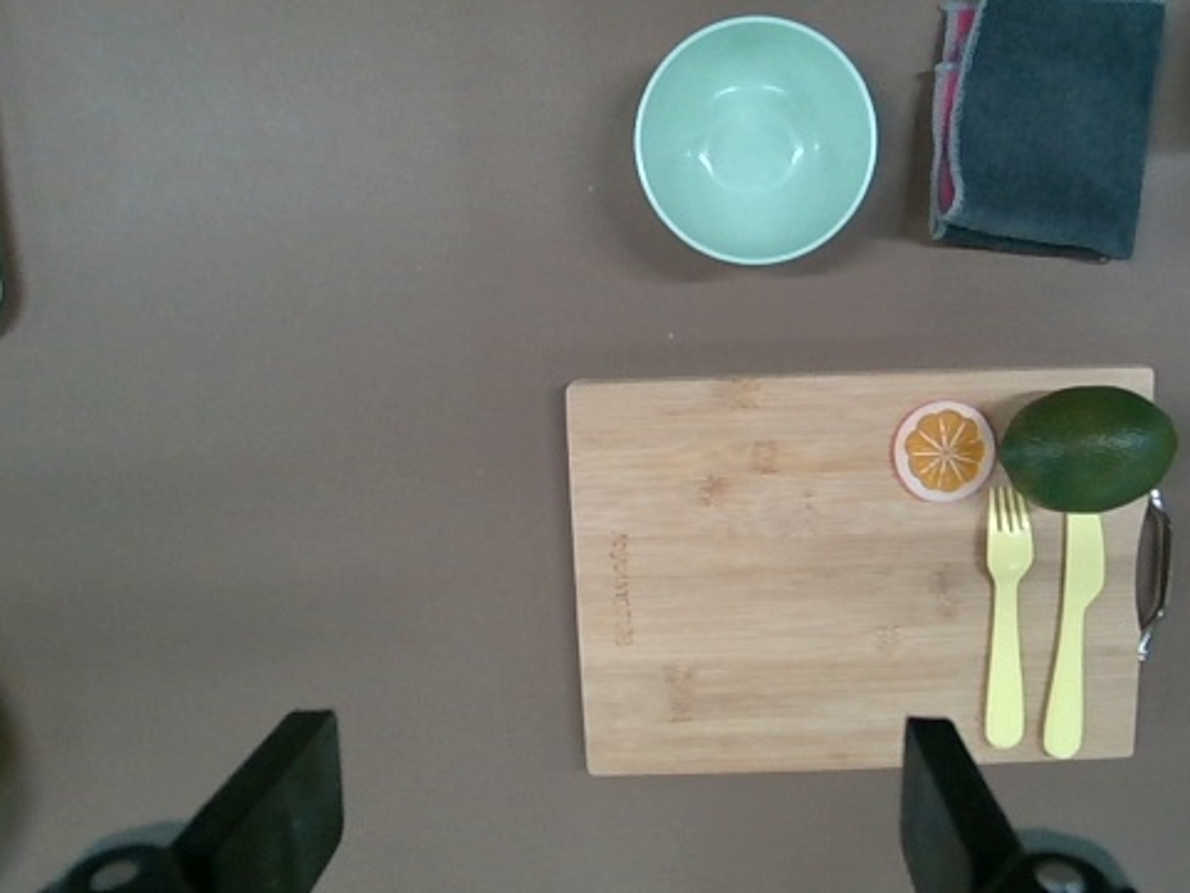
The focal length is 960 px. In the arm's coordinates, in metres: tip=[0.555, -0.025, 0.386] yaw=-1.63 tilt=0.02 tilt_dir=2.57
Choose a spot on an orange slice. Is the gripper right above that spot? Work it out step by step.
Orange slice: at (943, 448)
Spot straight below the gripper: (675, 407)
Gap right in the image ≈ 0.150 m
Gap up in the image ≈ -0.024 m
Image right, in the arm's axes = (cos(yaw), sin(yaw)) = (cos(-1.63), sin(-1.63)) = (-0.059, -0.998)
Image up, in the arm's axes = (-sin(yaw), cos(yaw)) = (0.998, -0.059)
Move = gap right × image right + gap up × image up = 0.150 × (-0.059, -0.998) + (-0.024) × (0.998, -0.059) = (-0.033, -0.148) m
New position = tip + move = (0.555, -0.025) + (-0.033, -0.148) = (0.522, -0.173) m
Distance to move = √((-0.033)² + (-0.148)²) = 0.152 m
Lined up (within 0.02 m)? 0.152 ≥ 0.02, so no
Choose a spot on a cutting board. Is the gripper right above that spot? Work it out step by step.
Cutting board: at (778, 604)
Spot straight below the gripper: (675, 407)
Gap right in the image ≈ 0.058 m
Gap up in the image ≈ -0.116 m
Image right, in the arm's axes = (cos(yaw), sin(yaw)) = (cos(-1.63), sin(-1.63)) = (-0.059, -0.998)
Image up, in the arm's axes = (-sin(yaw), cos(yaw)) = (0.998, -0.059)
Move = gap right × image right + gap up × image up = 0.058 × (-0.059, -0.998) + (-0.116) × (0.998, -0.059) = (-0.119, -0.051) m
New position = tip + move = (0.555, -0.025) + (-0.119, -0.051) = (0.436, -0.076) m
Distance to move = √((-0.119)² + (-0.051)²) = 0.129 m
Lined up (within 0.02 m)? 0.129 ≥ 0.02, so no
